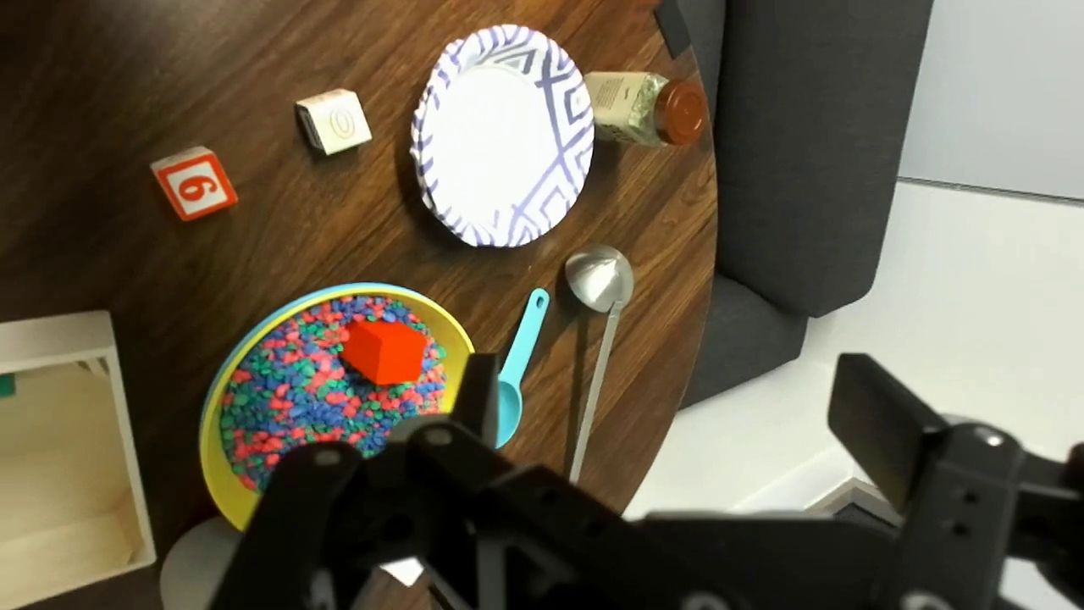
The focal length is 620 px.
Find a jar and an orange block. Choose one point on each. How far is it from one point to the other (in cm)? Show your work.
Jar: at (630, 106), depth ≈ 45.0 cm
Orange block: at (385, 352), depth ≈ 36.5 cm
Difference in the image plane ≈ 23.2 cm
Depth difference = 45.0 - 36.5 = 8.5 cm
Straight-line distance = sqrt(difference in the image plane^2 + depth difference^2) = sqrt(23.2^2 + 8.5^2) = 24.7 cm
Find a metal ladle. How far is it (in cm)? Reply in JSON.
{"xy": [600, 280], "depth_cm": 52.6}
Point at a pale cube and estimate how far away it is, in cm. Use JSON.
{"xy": [334, 122], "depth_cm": 37.1}
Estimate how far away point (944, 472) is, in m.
0.097
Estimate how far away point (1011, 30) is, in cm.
120.8
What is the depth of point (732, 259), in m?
1.603
